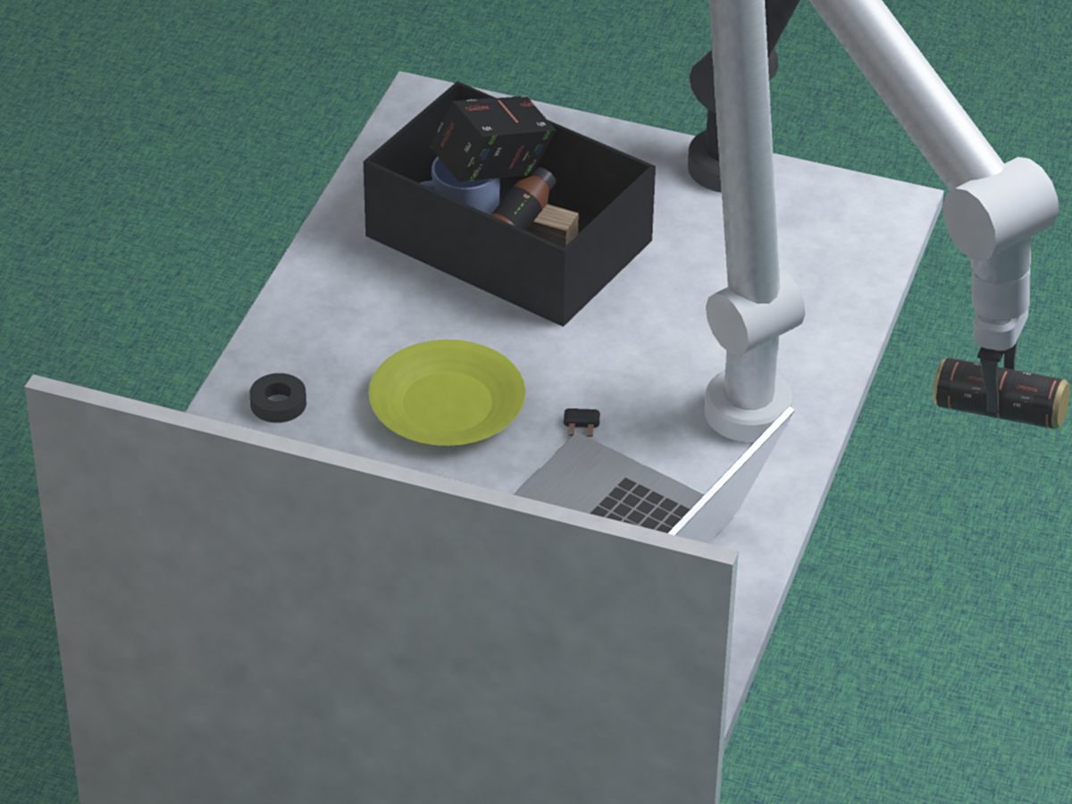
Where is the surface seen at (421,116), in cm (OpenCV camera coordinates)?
(-14.4, -35.7, 400.6)

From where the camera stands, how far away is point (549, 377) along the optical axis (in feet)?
12.564

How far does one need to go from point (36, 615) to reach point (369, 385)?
1131 mm

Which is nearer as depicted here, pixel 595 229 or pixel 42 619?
pixel 595 229

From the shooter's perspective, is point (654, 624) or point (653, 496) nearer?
point (654, 624)

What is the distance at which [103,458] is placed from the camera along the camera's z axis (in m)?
3.358

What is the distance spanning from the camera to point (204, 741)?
362.0 centimetres

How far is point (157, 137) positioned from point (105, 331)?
515mm

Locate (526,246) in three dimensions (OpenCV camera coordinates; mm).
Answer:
(-11, -188, 3850)

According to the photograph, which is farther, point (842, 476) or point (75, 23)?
point (75, 23)

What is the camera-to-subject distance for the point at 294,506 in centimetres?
330.7

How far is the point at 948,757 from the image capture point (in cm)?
456.6

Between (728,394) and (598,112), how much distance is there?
198.5 centimetres

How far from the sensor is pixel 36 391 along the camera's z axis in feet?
10.905

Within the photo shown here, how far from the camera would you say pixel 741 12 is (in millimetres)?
3420

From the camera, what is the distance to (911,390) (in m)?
5.133

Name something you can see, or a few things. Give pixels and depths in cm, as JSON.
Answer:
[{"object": "block", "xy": [556, 225], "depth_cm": 396.4}, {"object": "can", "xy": [1013, 394], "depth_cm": 330.5}]

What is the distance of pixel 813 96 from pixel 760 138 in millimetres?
2214
